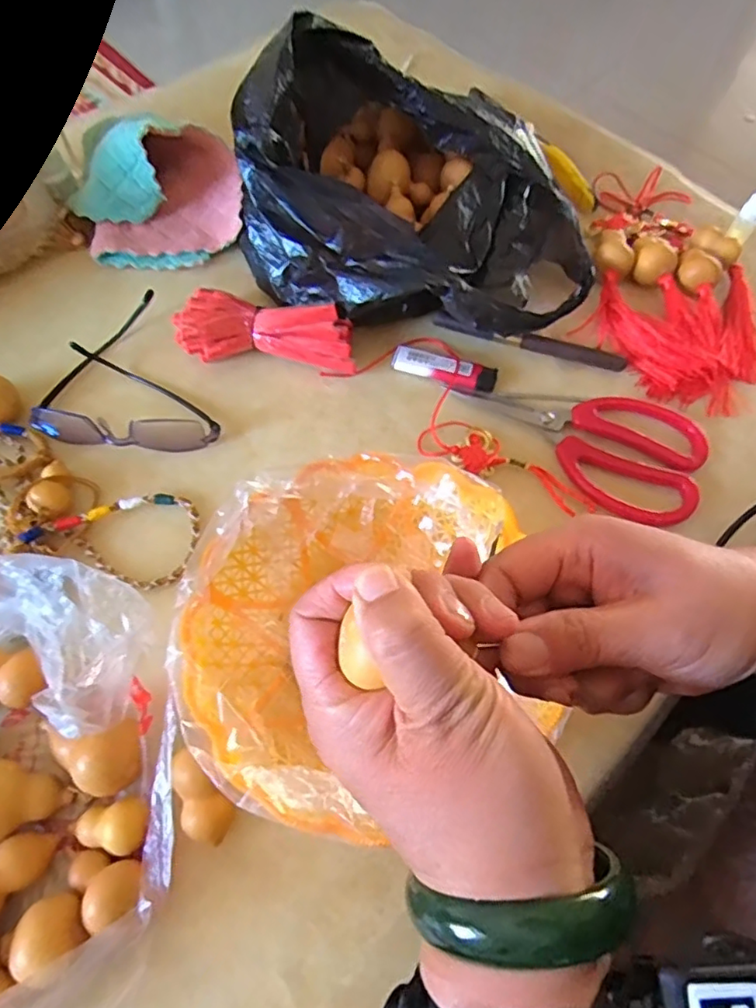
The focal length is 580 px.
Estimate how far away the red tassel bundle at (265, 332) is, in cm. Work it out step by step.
Opposite edges: (172, 321), (351, 338)
True size ≈ 13.8 cm
Apparent size = √((351 - 172)² + (338 - 321)²) = 180 px
Distance from the camera = focal length × true size / apparent size = 580 × 13.8 / 180 = 44.5 cm
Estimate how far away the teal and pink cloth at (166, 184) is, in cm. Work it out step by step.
Opposite edges: (70, 200), (242, 199)
True size ≈ 14.1 cm
Apparent size = √((242 - 70)² + (200 - 199)²) = 172 px
Distance from the camera = focal length × true size / apparent size = 580 × 14.1 / 172 = 47.5 cm
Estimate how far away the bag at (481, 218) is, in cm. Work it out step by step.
Opposite edges: (240, 249), (588, 252)
True size ≈ 26.7 cm
Apparent size = √((588 - 240)² + (252 - 249)²) = 348 px
Distance from the camera = focal length × true size / apparent size = 580 × 26.7 / 348 = 44.5 cm
